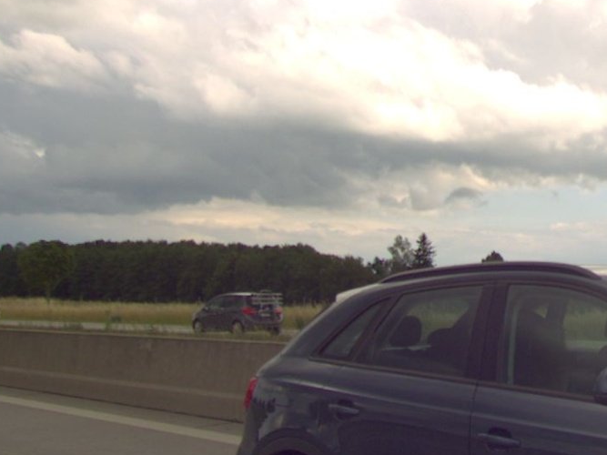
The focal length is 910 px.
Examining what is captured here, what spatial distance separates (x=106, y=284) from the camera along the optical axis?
6.27m

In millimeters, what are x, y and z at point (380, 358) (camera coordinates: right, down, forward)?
(443, 748, 5312)

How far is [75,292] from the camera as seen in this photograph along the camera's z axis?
6.73m

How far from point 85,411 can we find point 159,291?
7066 mm

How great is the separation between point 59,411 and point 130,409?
0.86 meters

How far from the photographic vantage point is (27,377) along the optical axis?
15.2 metres

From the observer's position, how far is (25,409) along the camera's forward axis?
13.1 m

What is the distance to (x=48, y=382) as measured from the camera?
14.7 metres

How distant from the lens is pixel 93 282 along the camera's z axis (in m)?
6.57

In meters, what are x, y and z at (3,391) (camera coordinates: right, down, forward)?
(-4.63, 2.55, 15.49)

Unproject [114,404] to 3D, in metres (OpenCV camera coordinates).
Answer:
(-2.48, 2.33, 12.87)

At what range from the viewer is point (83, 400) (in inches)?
531

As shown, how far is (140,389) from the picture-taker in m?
12.7

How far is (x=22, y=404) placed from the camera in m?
13.7
